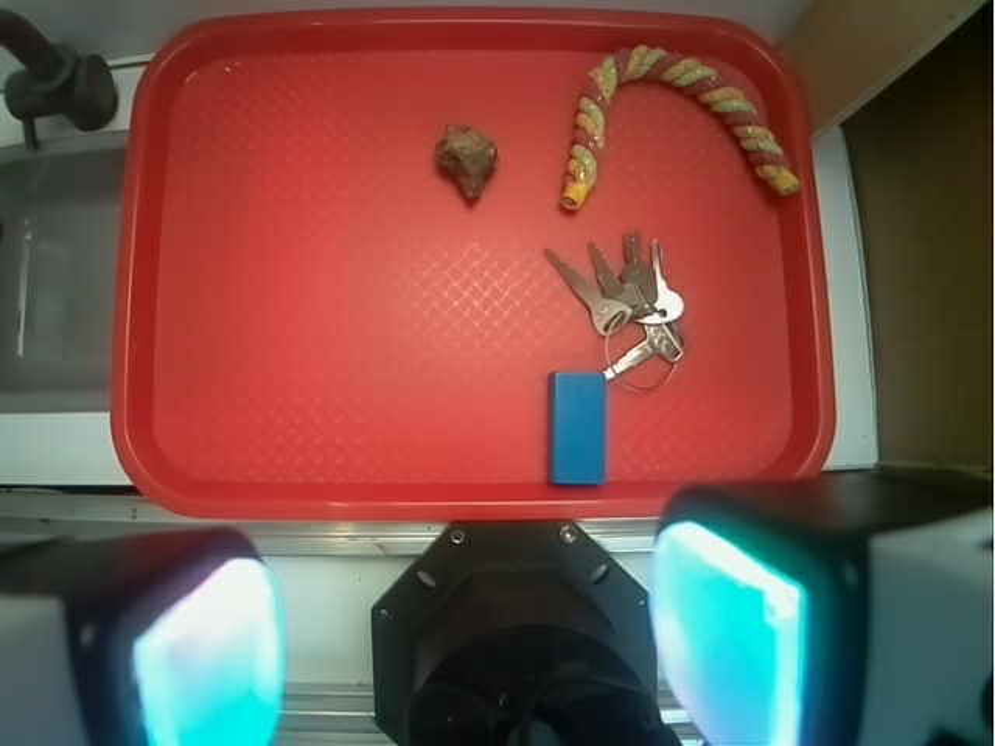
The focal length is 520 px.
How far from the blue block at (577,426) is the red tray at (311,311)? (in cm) Approx. 16.6 cm
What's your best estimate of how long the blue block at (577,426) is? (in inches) Approx. 2.4 in
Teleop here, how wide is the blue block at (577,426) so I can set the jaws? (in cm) Approx. 3.2 cm
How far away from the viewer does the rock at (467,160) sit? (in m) Approx. 0.275 m
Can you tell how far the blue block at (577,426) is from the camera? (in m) Approx. 0.281 m
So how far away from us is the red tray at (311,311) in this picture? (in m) Approx. 0.298 m
